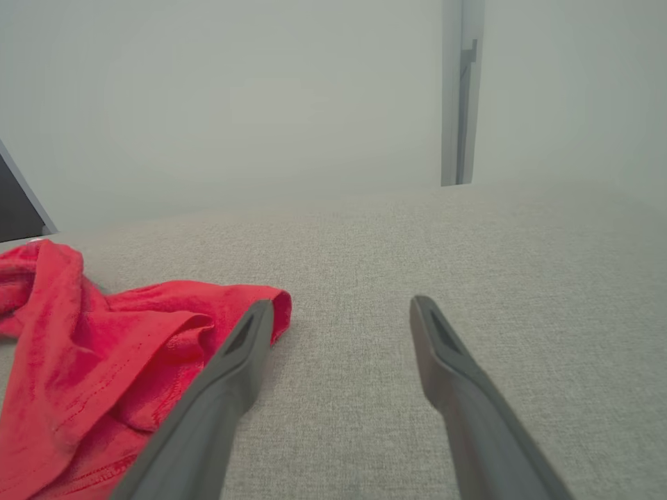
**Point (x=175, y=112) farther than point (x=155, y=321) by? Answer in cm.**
50.7 centimeters

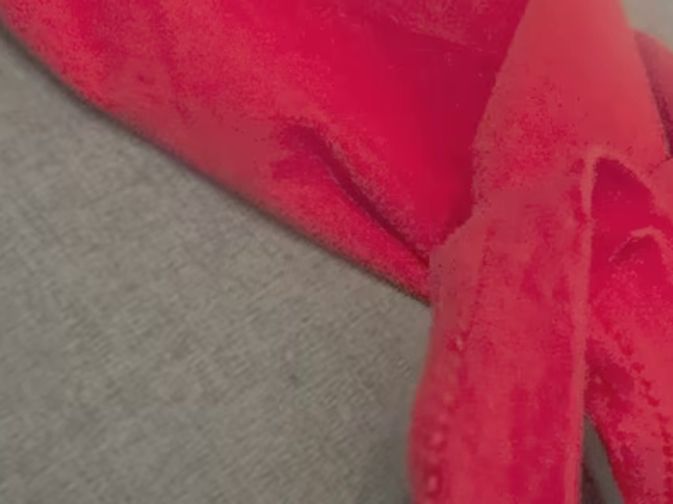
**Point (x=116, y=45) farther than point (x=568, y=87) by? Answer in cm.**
4.2 centimeters

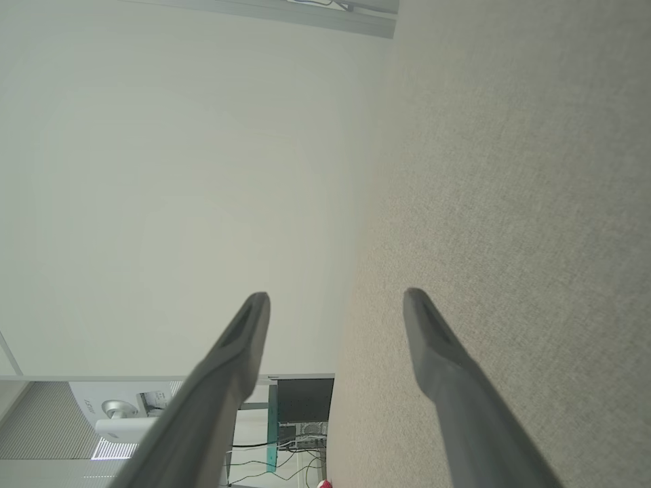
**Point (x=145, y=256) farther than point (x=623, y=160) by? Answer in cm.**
72.4 centimeters

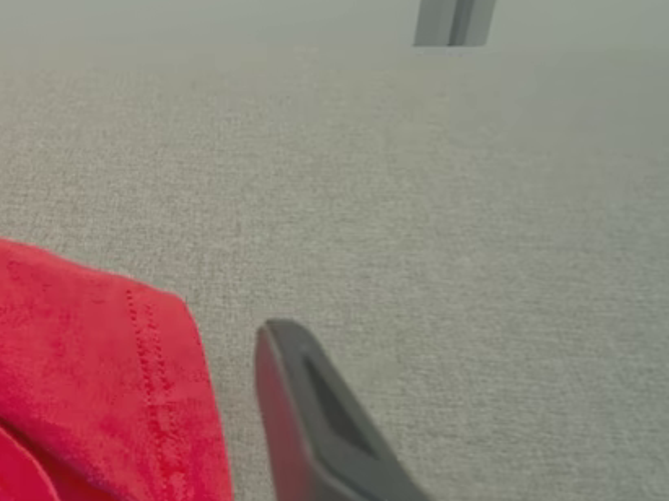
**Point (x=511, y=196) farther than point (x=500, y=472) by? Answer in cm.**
11.3 centimeters

